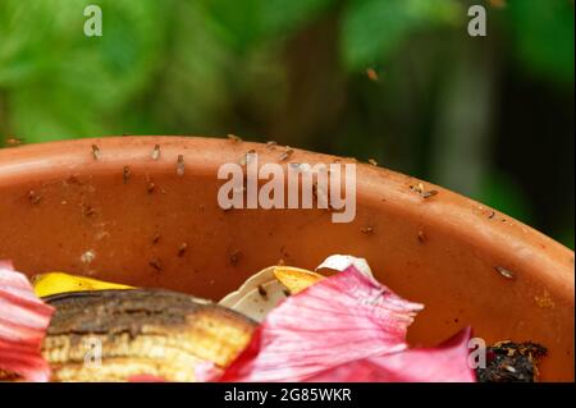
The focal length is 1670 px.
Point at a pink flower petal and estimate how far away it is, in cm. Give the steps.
Pixel: (327, 330)
Opposite edges: (222, 379), (419, 305)
Size in the image = √((419 − 222)² + (379 − 305)²) = 210 px
Real size ≈ 3.9 cm
Depth = focal length × real size ÷ size in the image = 1670 × 3.9 ÷ 210 = 31.0 cm
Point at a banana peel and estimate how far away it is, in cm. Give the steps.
Pixel: (152, 325)
Opposite edges: (45, 338), (321, 276)
Size in the image = √((321 − 45)² + (338 − 276)²) = 283 px
Real size ≈ 5.2 cm
Depth = focal length × real size ÷ size in the image = 1670 × 5.2 ÷ 283 = 30.7 cm
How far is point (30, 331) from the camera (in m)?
0.31
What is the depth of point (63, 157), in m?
0.35
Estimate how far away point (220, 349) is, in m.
0.30
